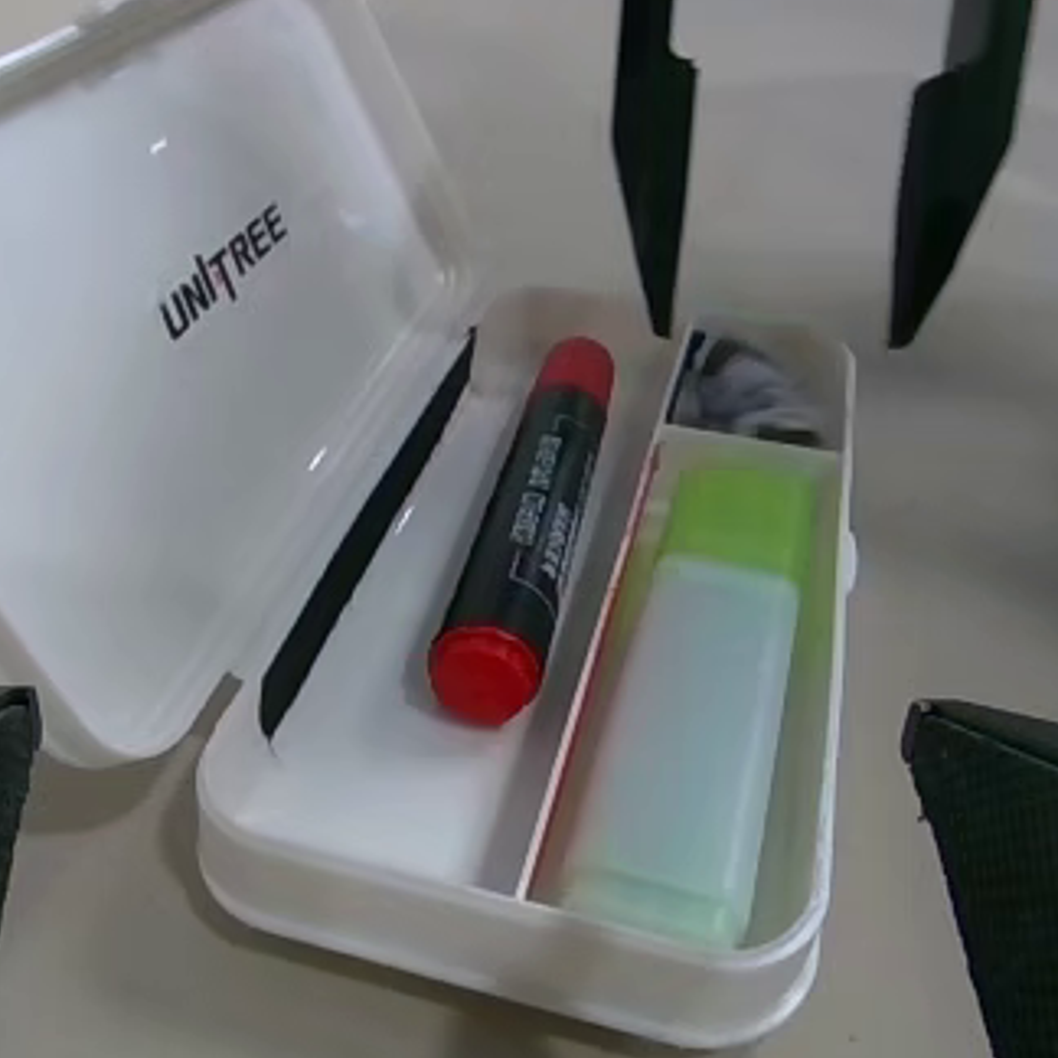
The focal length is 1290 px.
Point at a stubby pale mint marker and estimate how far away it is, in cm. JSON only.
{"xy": [693, 687], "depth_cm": 20.3}
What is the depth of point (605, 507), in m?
0.26
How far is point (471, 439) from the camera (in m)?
0.28
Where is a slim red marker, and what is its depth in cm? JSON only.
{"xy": [517, 527], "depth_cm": 22.9}
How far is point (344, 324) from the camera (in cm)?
26.6
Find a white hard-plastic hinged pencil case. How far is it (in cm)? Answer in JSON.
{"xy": [128, 357], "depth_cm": 20.1}
